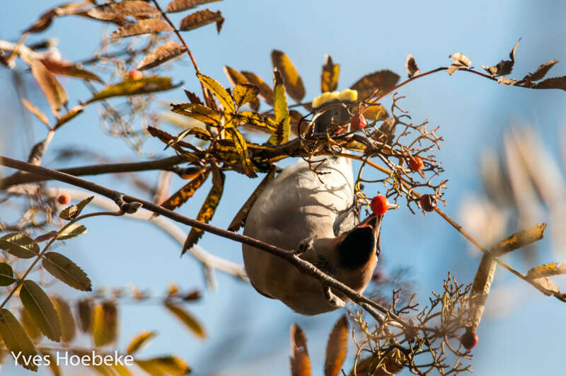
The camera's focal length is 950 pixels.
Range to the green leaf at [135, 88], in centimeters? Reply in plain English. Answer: Maybe 45.7 cm.
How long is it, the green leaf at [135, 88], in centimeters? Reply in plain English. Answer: It's about 4.7 cm long.
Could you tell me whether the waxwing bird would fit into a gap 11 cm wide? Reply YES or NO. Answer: YES.
